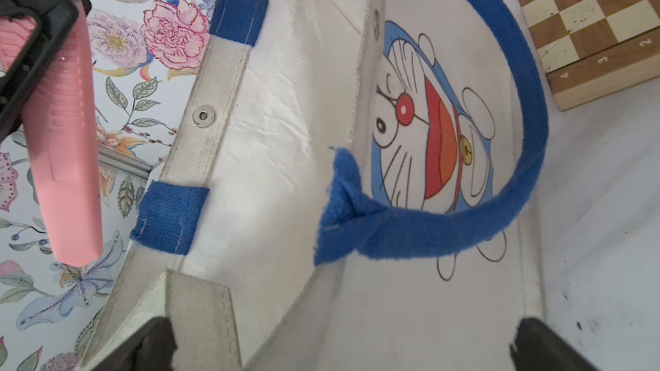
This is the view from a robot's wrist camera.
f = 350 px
<question>To push the slim pink plastic art knife at (57,115) away from the blue strap at (239,10), which side of the slim pink plastic art knife at (57,115) does my hand go on, left or right, from the camera's view?</question>
<answer>right</answer>
<question>In a camera coordinate system whose z axis points into the scene, would the blue strap at (239,10) sit at a lower z than the slim pink plastic art knife at (57,115)?</question>
<answer>no</answer>
<question>Reading the picture like a line of English text, which of the slim pink plastic art knife at (57,115) or the blue strap at (239,10) would you reach first?</question>
<answer>the slim pink plastic art knife</answer>
<question>If y grows downward from the top of the photo, does the slim pink plastic art knife at (57,115) have a bigger y than the blue strap at (239,10)?</question>
<answer>yes</answer>
<question>If this photo were rotated 180 degrees, which would then sit nearer the top edge, the slim pink plastic art knife at (57,115) or the blue strap at (239,10)?</question>
<answer>the slim pink plastic art knife</answer>
